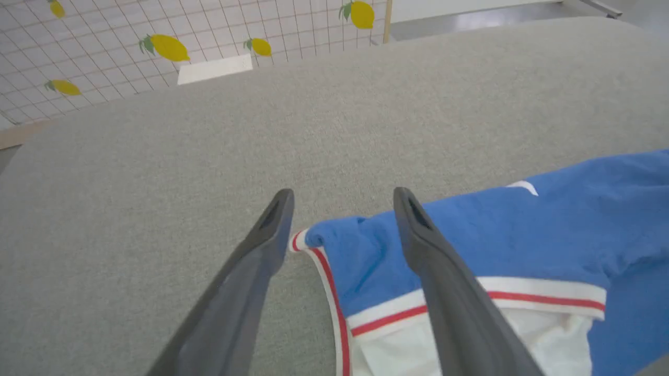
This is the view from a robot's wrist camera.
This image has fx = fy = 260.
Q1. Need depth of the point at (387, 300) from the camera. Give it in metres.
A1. 0.159 metres.

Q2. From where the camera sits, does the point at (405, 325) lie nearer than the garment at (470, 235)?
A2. Yes.

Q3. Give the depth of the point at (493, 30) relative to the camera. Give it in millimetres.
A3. 416 millimetres.

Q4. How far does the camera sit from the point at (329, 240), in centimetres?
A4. 16.3 centimetres.

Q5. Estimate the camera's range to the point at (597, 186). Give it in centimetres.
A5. 21.3 centimetres.

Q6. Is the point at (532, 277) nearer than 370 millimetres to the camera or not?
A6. Yes.

